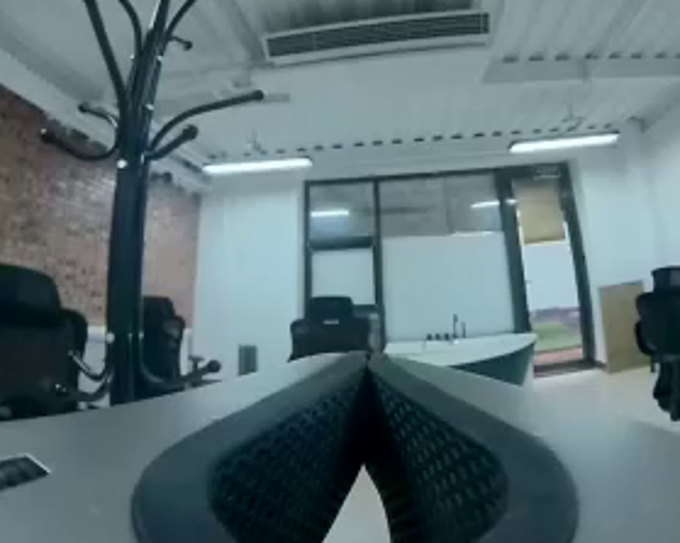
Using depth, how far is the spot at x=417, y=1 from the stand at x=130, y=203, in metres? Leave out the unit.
3.00
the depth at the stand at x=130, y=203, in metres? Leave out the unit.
0.65
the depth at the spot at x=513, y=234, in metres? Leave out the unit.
5.83
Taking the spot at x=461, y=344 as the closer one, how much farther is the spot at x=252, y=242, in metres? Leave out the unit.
0.94
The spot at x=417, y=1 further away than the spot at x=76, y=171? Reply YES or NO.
NO
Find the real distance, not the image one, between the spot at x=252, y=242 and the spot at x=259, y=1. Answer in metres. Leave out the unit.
4.21
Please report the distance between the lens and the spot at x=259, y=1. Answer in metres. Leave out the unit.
2.48
